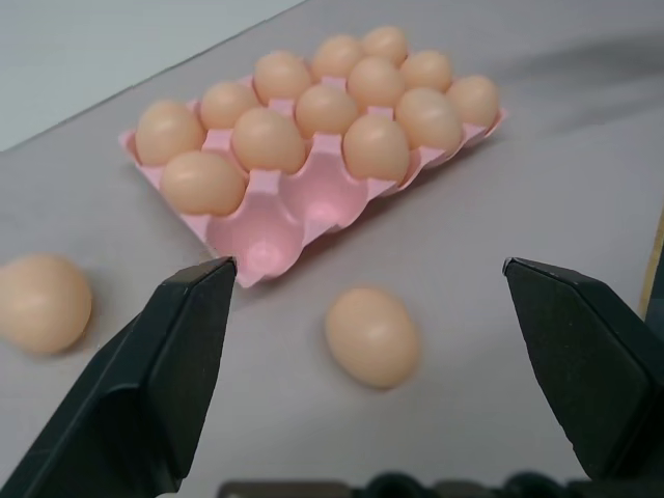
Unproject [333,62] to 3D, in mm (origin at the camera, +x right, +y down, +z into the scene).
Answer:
(1, -131, 283)

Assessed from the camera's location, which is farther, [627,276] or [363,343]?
[627,276]

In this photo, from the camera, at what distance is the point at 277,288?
21.6 centimetres

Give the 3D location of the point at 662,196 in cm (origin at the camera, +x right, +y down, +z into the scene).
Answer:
(22.7, -3.7, 27.8)

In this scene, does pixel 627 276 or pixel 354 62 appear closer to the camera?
pixel 627 276

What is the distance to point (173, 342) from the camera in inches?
2.57

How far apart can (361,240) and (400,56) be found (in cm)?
16.2

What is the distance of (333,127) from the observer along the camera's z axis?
241 millimetres

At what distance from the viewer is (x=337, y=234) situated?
9.47 inches

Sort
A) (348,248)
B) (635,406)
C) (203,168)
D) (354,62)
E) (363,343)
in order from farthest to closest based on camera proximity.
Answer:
(354,62) > (348,248) > (203,168) > (363,343) > (635,406)

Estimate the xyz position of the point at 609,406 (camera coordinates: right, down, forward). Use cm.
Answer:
(4.6, 2.6, 6.6)

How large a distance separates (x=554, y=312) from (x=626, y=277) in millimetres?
198

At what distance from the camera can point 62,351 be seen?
0.612 ft

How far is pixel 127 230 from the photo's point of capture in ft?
0.751

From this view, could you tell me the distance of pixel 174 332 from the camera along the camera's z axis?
66 millimetres

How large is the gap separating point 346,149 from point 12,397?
199 mm

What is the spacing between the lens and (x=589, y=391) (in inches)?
2.81

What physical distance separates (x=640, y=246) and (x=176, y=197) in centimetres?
27.3

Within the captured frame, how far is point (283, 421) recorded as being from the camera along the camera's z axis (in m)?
0.174

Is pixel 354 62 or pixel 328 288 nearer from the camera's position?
pixel 328 288

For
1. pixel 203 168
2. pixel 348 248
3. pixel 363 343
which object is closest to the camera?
pixel 363 343

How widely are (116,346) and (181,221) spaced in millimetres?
183

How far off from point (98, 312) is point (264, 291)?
0.081 meters
